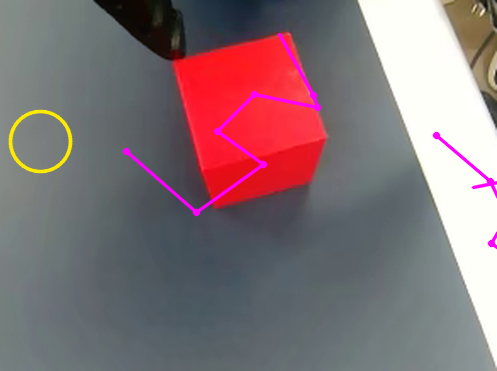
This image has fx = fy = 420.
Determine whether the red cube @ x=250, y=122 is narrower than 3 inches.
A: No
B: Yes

B

